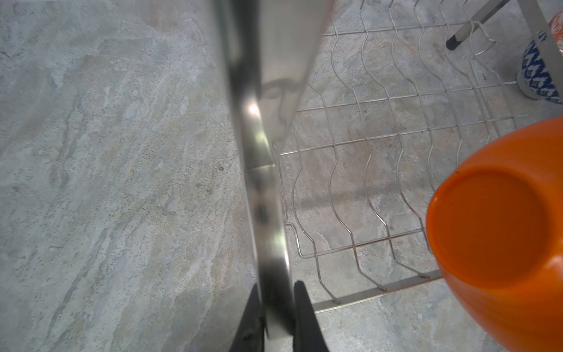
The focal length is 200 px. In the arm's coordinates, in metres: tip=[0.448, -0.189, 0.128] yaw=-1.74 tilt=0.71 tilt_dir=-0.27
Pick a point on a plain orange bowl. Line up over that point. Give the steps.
Plain orange bowl: pixel (495, 215)
Where the gripper would land: (275, 294)
Offset right in the picture ≈ 0.084 m
Offset up in the picture ≈ 0.033 m
Picture right, in the arm's axes = (cos(yaw), sin(yaw)) = (cos(-1.74), sin(-1.74)) = (-0.168, -0.986)
Picture up, in the arm's axes = (-sin(yaw), cos(yaw)) = (0.986, -0.168)
Move = offset right · picture right + offset up · picture up = 0.084 · (-0.168, -0.986) + 0.033 · (0.986, -0.168) = (0.018, -0.088) m
New position = tip + move = (0.448, -0.189) + (0.018, -0.088) = (0.466, -0.277) m
Distance to move = √(0.018² + (-0.088)²) = 0.090 m
Lined up to begin with (within 0.02 m)? 0.090 ≥ 0.02, so no
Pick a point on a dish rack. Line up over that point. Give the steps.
Dish rack: pixel (405, 104)
Where the gripper would land: (275, 294)
Offset right in the picture ≈ 0.185 m
Offset up in the picture ≈ 0.179 m
Picture right, in the arm's axes = (cos(yaw), sin(yaw)) = (cos(-1.74), sin(-1.74)) = (-0.168, -0.986)
Picture up, in the arm's axes = (-sin(yaw), cos(yaw)) = (0.986, -0.168)
Move = offset right · picture right + offset up · picture up = 0.185 · (-0.168, -0.986) + 0.179 · (0.986, -0.168) = (0.145, -0.212) m
New position = tip + move = (0.448, -0.189) + (0.145, -0.212) = (0.593, -0.401) m
Distance to move = √(0.145² + (-0.212)²) = 0.257 m
Lined up to begin with (within 0.02 m)? 0.257 ≥ 0.02, so no
